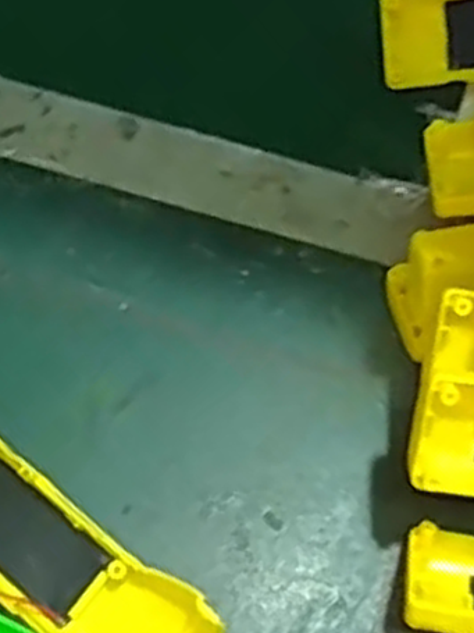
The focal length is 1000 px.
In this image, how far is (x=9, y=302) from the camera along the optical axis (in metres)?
0.416

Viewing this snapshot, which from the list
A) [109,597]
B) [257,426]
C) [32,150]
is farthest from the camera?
[32,150]

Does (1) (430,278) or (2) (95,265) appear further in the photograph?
(2) (95,265)

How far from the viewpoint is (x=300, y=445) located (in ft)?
1.299

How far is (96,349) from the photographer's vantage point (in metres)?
0.412

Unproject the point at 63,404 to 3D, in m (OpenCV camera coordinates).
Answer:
(-0.069, 0.035, 0.401)

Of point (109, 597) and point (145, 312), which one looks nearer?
point (109, 597)

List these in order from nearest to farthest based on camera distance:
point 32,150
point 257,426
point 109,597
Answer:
point 109,597 < point 257,426 < point 32,150

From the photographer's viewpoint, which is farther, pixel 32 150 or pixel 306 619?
pixel 32 150

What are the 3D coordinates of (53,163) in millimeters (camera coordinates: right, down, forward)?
(-83, -69, 448)

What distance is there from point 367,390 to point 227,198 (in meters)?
0.106

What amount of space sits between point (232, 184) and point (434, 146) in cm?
9.2

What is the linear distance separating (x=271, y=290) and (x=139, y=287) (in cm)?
5.6

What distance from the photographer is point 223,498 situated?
386mm

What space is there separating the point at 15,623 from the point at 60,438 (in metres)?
0.076

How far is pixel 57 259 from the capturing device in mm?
428

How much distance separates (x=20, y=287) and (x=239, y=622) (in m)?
0.163

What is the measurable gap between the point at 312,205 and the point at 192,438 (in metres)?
0.120

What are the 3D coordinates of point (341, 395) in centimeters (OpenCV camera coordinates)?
(4.2, 3.2, 40.6)

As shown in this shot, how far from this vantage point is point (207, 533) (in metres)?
0.380

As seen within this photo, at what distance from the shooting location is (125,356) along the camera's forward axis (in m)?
0.411

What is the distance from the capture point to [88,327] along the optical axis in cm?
41.5

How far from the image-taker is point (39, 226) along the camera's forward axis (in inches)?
17.10
